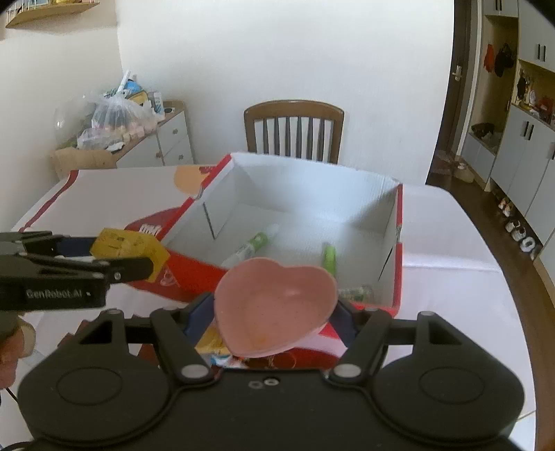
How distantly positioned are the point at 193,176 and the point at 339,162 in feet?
2.906

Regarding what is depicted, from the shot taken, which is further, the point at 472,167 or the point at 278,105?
the point at 472,167

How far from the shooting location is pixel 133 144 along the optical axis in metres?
0.775

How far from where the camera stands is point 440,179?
81.56 inches

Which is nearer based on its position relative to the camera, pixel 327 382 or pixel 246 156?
pixel 327 382

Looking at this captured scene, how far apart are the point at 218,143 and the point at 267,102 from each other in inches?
14.02

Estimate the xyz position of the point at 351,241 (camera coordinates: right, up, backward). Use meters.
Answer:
(0.127, -0.008, -0.403)

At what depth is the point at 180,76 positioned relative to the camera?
3.337ft

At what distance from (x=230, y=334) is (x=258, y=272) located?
4.4cm

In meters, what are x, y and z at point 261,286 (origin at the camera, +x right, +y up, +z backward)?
(-0.006, -0.028, -0.144)

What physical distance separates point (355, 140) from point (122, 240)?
119.6 cm

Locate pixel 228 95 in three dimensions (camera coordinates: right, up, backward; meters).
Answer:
(-0.208, 0.668, -1.073)

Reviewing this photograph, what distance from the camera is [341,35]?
81.6 centimetres

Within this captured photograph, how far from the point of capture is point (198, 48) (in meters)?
0.914

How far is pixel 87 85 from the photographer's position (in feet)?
2.547

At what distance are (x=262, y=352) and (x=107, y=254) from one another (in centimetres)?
16.4

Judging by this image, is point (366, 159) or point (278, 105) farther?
point (366, 159)

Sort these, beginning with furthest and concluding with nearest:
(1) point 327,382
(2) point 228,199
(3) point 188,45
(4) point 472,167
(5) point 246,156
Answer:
(4) point 472,167, (3) point 188,45, (2) point 228,199, (5) point 246,156, (1) point 327,382

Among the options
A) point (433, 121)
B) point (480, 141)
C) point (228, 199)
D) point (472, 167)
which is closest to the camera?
point (228, 199)

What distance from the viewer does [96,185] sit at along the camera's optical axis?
0.603 meters

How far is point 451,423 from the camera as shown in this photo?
32 mm

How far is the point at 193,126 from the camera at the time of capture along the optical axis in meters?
1.201

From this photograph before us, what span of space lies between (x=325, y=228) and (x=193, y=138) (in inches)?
42.85
